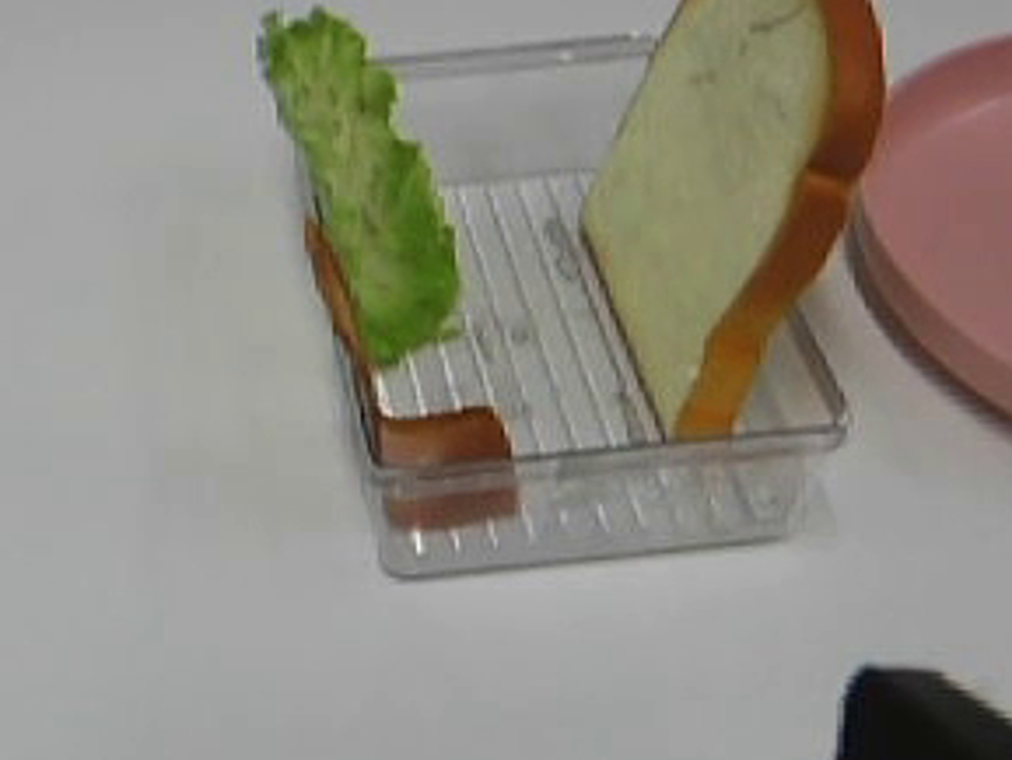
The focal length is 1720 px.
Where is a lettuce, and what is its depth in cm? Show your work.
Location: (372, 183)
Edge pixels: (307, 15), (429, 340)
Size in the image = sqrt((429 - 307)^2 + (340 - 15)^2) = 347 px
Real size: about 11.2 cm
Depth = focal length * real size / size in the image = 1720 * 11.2 / 347 = 55.5 cm
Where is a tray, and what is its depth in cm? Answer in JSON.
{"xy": [513, 124], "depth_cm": 61.2}
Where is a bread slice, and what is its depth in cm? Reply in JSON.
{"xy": [747, 131], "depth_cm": 48.9}
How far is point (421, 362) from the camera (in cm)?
55.6
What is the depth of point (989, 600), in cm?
48.4
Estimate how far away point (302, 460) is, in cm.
52.6
